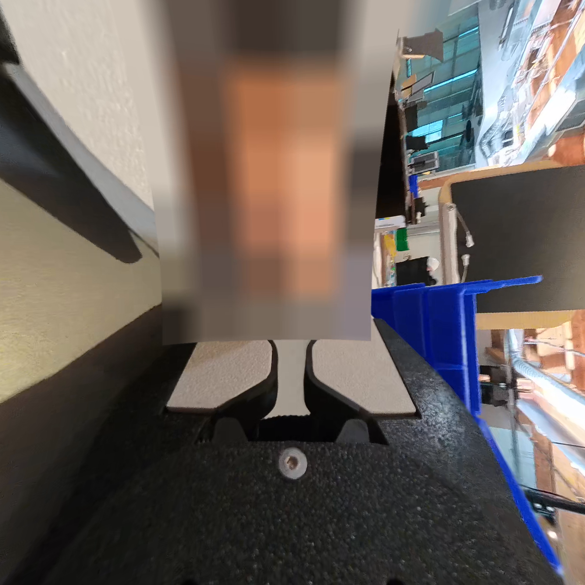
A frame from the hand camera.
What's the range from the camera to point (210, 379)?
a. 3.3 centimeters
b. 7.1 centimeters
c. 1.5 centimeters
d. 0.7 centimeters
b
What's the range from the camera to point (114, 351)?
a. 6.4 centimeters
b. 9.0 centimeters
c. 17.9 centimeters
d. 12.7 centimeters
b
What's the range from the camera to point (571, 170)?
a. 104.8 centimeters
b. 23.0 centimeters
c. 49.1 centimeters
c
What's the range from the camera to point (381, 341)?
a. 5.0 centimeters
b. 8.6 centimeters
b
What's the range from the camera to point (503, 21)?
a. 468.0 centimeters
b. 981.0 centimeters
a
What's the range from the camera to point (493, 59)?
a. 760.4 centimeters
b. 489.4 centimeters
b
